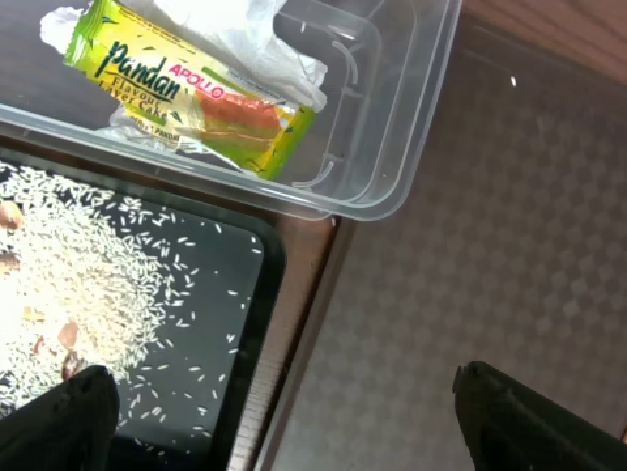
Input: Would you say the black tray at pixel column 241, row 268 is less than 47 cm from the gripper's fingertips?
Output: yes
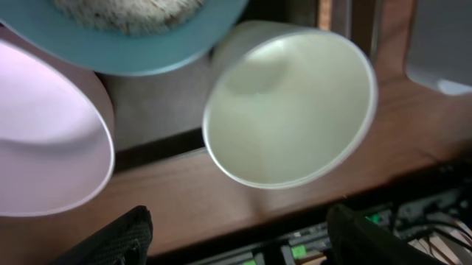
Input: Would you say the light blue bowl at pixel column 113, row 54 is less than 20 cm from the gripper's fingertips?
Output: yes
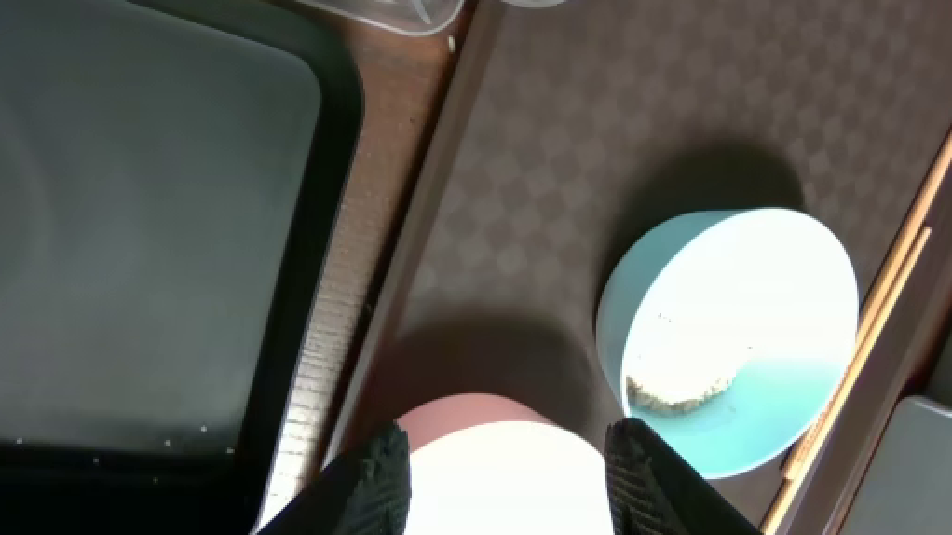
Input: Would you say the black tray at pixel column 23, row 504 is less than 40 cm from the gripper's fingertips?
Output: yes
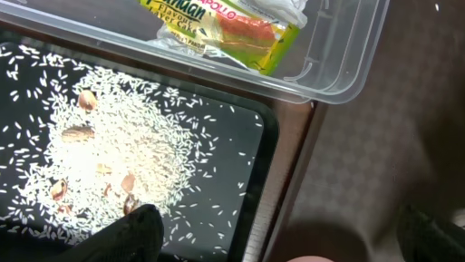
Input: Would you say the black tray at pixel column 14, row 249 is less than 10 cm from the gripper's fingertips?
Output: no
